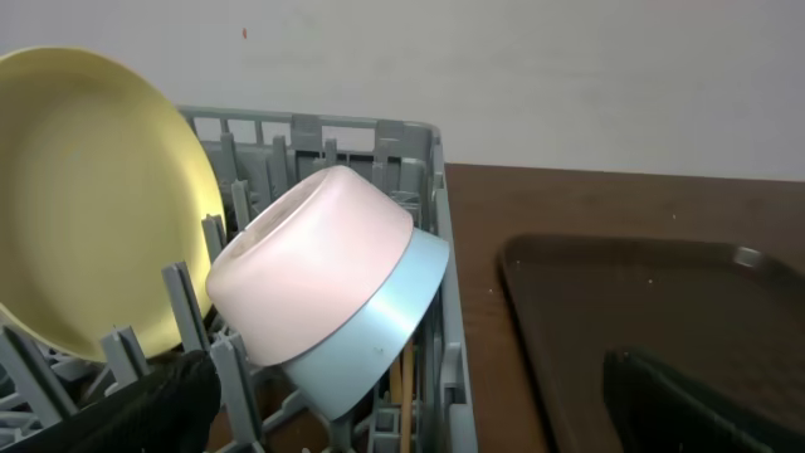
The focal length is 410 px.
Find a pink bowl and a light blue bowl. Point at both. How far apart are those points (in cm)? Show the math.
Pink bowl: at (303, 268), depth ≈ 18.0 cm
Light blue bowl: at (336, 371), depth ≈ 18.6 cm
Offset in the image plane ≈ 5.0 cm
Depth offset = 18.6 - 18.0 = 0.6 cm
Straight-line distance = sqrt(offset in the image plane^2 + depth offset^2) = sqrt(5.0^2 + 0.6^2) = 5.0 cm
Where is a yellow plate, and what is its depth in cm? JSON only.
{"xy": [110, 195], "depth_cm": 26.2}
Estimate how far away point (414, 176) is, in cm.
48.4
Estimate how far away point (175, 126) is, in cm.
30.5
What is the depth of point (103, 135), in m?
0.261
